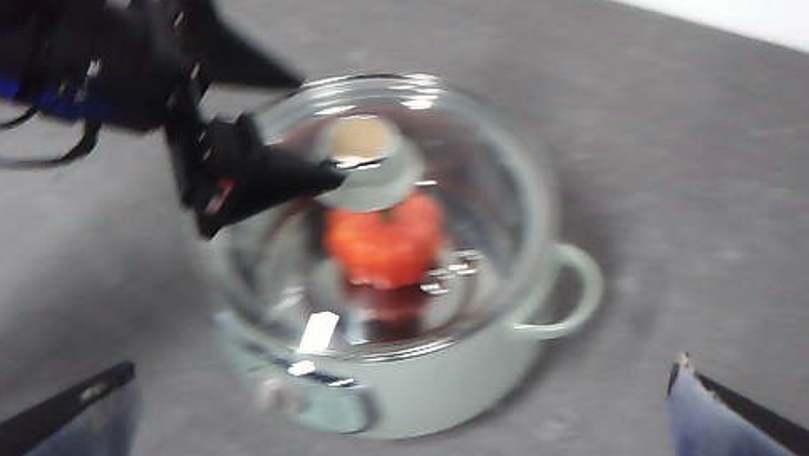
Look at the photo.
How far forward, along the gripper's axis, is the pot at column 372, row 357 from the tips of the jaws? Roughly 10 in
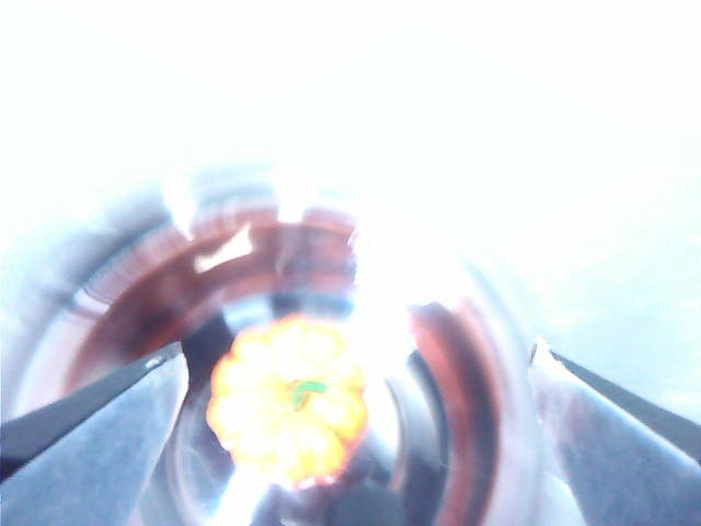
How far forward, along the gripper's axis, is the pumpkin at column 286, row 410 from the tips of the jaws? Roughly 3 in
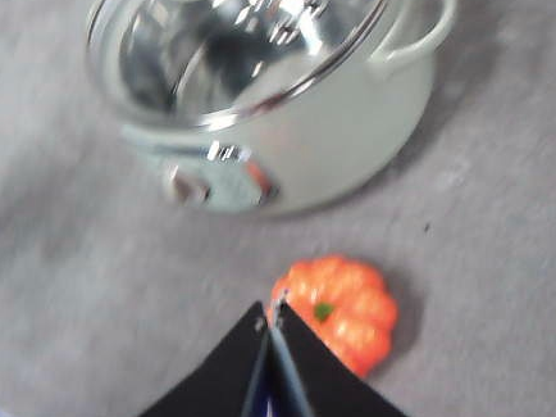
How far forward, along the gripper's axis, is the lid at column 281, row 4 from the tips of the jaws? Roughly 15 in
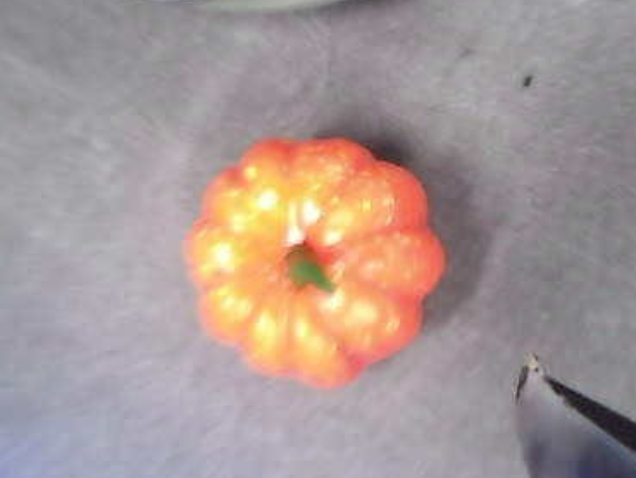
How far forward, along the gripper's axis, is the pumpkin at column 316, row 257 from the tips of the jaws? Roughly 5 in
